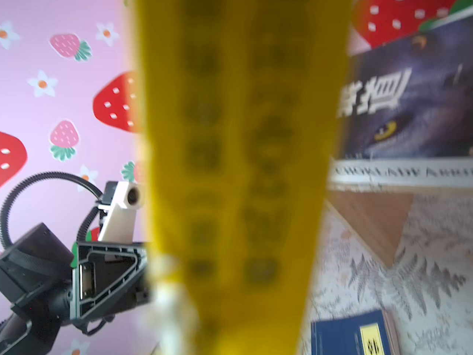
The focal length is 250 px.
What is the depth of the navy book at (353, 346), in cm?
36.8
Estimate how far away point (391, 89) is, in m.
0.250
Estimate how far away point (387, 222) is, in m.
0.405
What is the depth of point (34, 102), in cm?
61.7
